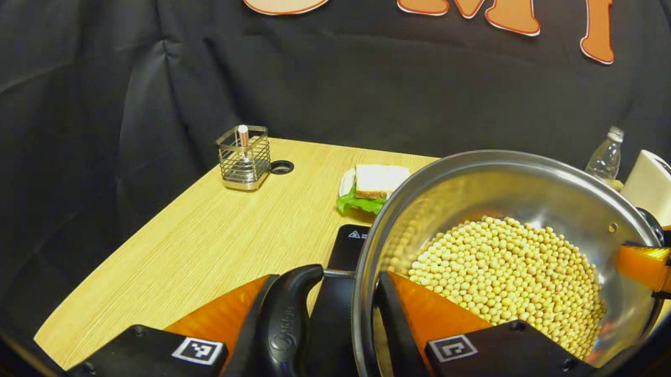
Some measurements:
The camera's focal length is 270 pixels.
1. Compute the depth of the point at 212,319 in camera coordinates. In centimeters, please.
8.9cm
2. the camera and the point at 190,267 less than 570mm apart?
yes
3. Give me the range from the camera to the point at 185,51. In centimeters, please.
58.6cm
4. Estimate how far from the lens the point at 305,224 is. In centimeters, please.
42.3cm
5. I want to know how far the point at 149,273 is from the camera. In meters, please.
0.295m
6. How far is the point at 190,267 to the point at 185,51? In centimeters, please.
67.4cm
